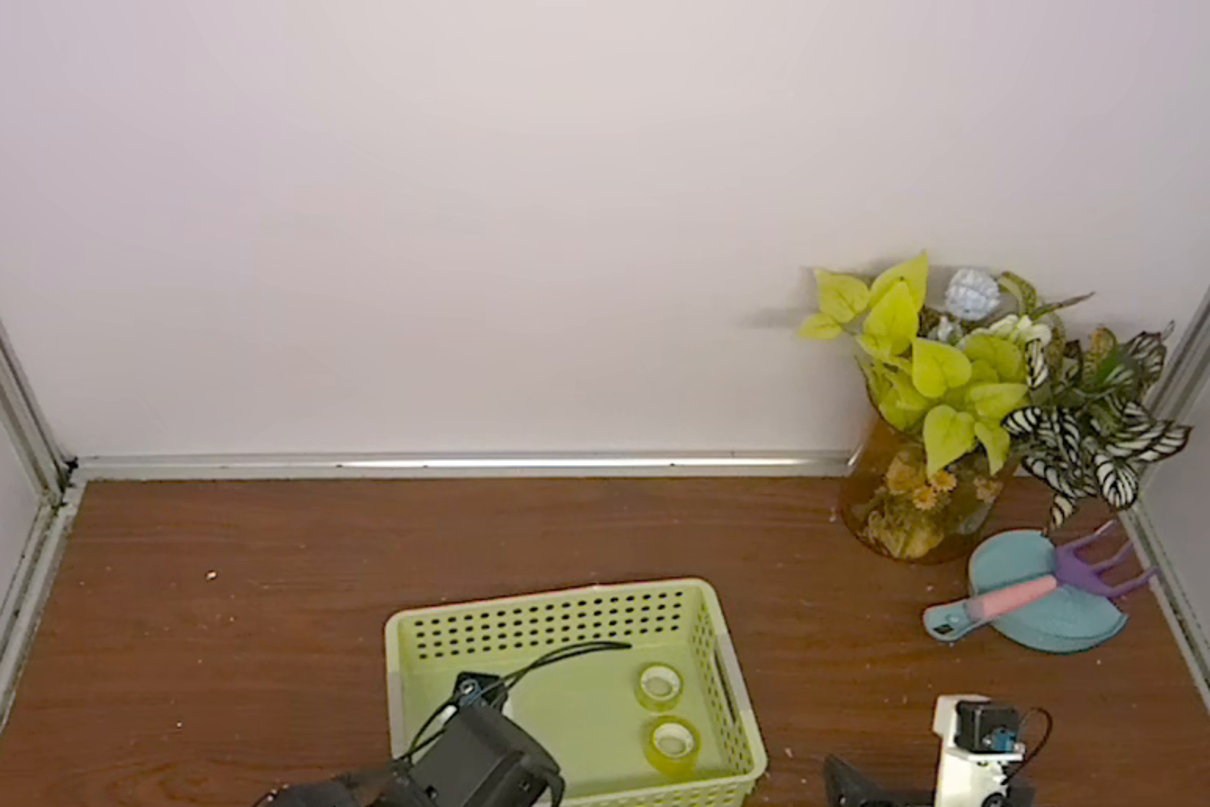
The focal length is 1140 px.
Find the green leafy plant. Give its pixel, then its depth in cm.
(1066, 416), 91.3 cm
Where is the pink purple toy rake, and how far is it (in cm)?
(1071, 572), 113.3 cm
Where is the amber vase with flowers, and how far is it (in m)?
(909, 508), 1.104 m
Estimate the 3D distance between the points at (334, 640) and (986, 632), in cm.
62.4
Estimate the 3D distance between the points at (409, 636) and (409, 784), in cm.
41.7
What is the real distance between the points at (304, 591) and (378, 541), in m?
0.10
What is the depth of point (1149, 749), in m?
1.02
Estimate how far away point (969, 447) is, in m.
0.93
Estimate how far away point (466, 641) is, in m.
1.04
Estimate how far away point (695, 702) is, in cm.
103.6
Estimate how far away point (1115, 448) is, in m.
0.94
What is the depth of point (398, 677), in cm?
96.6
